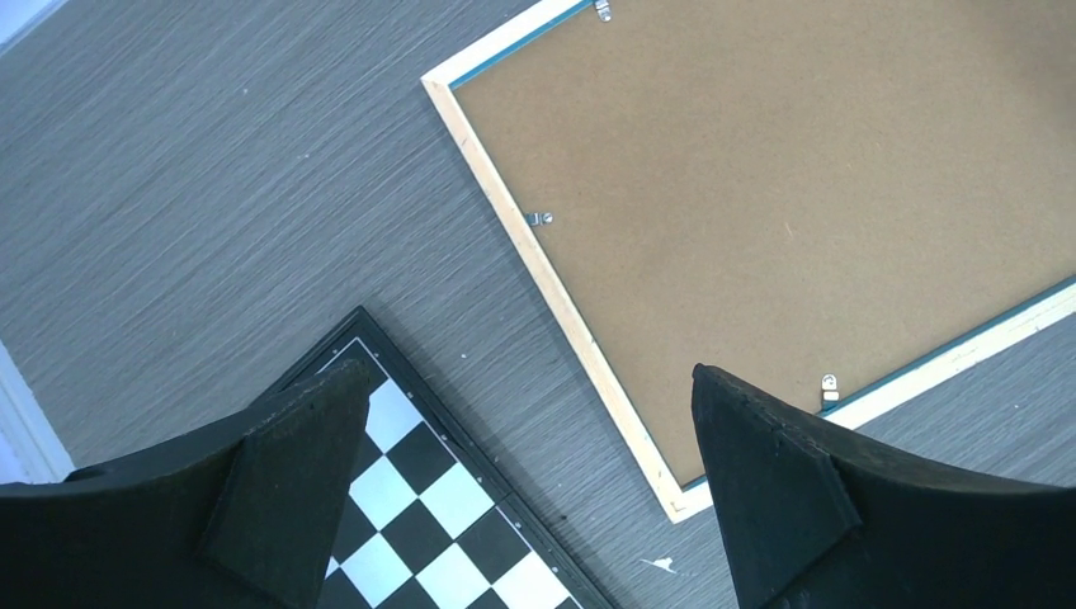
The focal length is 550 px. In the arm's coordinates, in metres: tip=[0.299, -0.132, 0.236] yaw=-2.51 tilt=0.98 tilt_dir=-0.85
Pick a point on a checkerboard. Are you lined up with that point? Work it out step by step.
Checkerboard: pixel (442, 544)
Where the gripper would land if lowered vertically: (577, 368)
Offset right in the image ~ -0.086 m
Offset up in the image ~ -0.113 m
Image right, in the arm's axes = (cos(yaw), sin(yaw)) = (cos(-2.51), sin(-2.51)) = (-0.807, -0.590)
Image up, in the arm's axes = (-sin(yaw), cos(yaw)) = (0.590, -0.807)
Move = offset right * image right + offset up * image up = -0.086 * (-0.807, -0.590) + (-0.113) * (0.590, -0.807) = (0.003, 0.142) m
Target = tip + move = (0.299, -0.132) + (0.003, 0.142) = (0.302, 0.010) m
Distance to move = sqrt(0.003**2 + 0.142**2) = 0.142 m
Lined up (within 0.02 m)? 0.142 >= 0.02, so no
